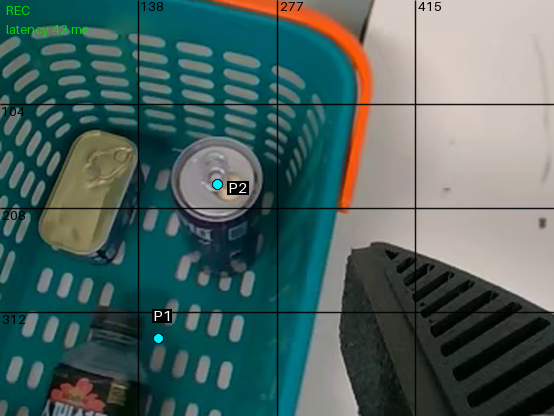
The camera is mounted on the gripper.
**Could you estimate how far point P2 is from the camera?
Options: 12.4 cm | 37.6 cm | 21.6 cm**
37.6 cm

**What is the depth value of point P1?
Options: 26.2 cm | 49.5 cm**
49.5 cm

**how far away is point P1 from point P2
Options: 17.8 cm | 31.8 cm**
17.8 cm

